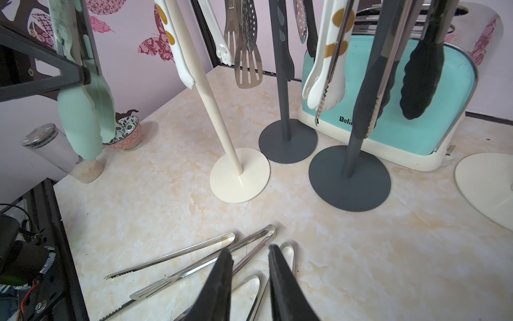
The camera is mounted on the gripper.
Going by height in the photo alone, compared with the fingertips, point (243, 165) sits higher.
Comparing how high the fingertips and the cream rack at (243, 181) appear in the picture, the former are lower.
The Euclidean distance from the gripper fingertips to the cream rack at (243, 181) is 0.296 m.
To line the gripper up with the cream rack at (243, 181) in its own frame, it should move 0.016 m left and 0.135 m down.
